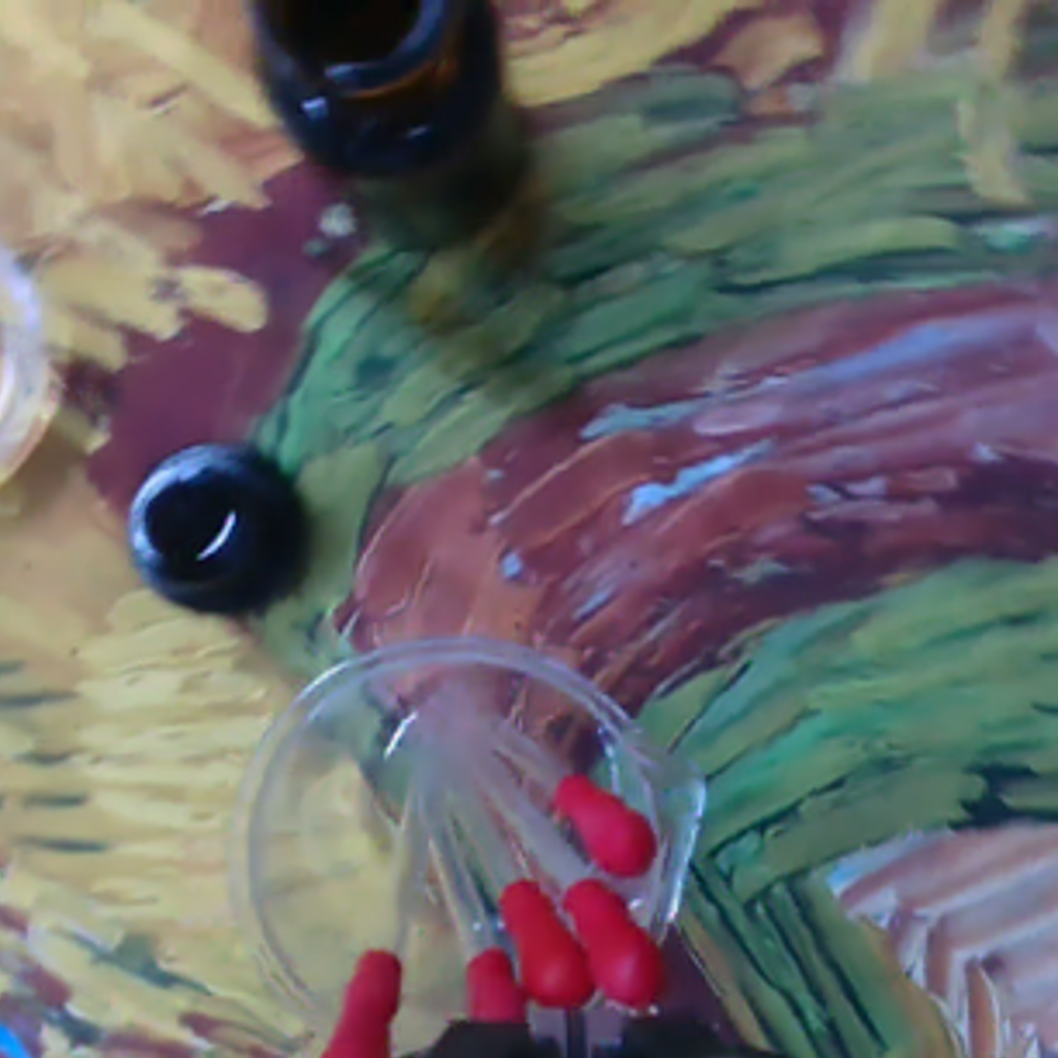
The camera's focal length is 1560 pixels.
deeper object, the small dark bottle near 382,67 vs the small black cap	The small black cap
width of the small black cap	4.3 cm
distance between the small black cap near 216,520 and the small dark bottle near 382,67	12.8 cm
